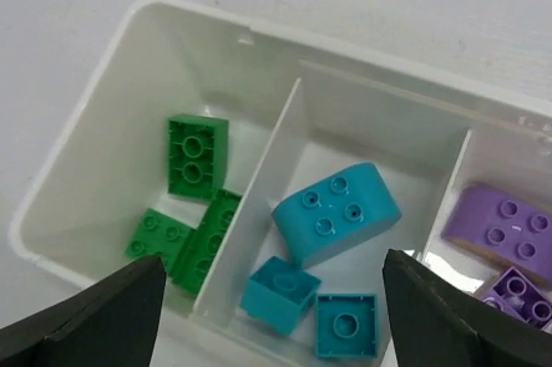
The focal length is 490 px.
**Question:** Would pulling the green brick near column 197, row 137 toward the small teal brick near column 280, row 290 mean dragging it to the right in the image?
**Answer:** Yes.

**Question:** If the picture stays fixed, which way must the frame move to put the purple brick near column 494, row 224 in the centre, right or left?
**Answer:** Right.

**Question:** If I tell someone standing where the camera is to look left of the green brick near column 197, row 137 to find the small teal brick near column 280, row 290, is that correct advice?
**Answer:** No.

